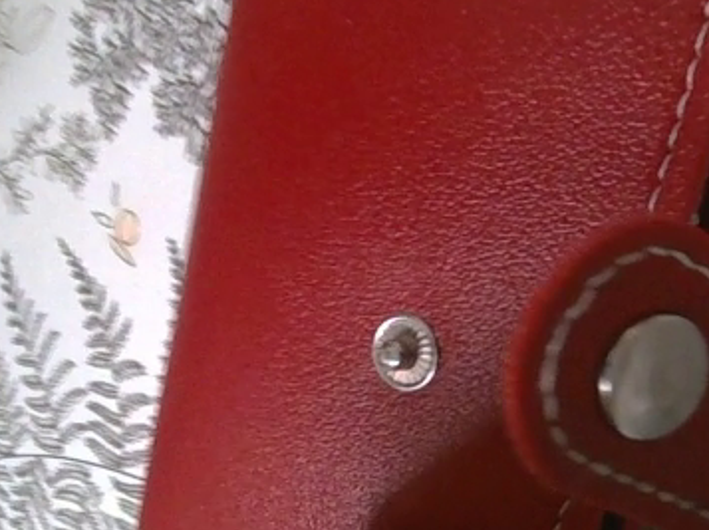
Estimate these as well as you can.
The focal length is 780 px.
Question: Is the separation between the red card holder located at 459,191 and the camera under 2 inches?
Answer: no

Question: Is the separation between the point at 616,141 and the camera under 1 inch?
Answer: no

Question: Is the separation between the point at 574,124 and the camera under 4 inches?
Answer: yes

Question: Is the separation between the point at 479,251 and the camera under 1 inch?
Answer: no

